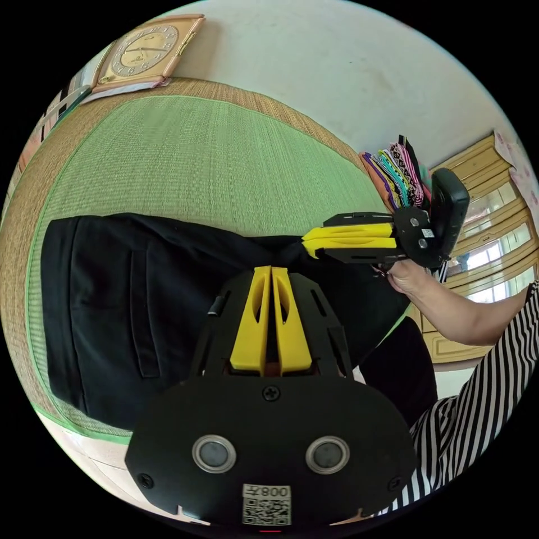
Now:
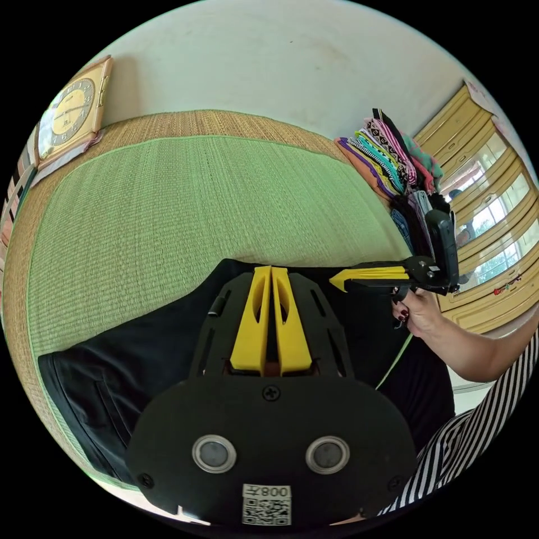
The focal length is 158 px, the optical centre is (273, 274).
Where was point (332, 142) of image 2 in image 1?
[357, 154]
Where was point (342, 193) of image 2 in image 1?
[359, 193]
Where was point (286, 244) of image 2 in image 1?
[320, 208]
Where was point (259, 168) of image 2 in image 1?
[304, 152]
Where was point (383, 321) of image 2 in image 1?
[380, 293]
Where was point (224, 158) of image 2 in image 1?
[280, 136]
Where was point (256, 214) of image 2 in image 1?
[302, 181]
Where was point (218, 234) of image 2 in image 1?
[275, 182]
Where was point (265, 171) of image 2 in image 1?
[308, 156]
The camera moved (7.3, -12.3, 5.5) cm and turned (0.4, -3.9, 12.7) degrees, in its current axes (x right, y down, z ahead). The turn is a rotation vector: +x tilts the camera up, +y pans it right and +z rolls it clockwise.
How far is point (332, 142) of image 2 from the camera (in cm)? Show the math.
In image 1: (357, 154)
Lens distortion: too large to triangulate
Estimated depth ~ 72.0 cm
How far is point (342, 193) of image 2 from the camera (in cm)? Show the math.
In image 1: (359, 193)
Lens distortion: too large to triangulate
Estimated depth ~ 45.6 cm
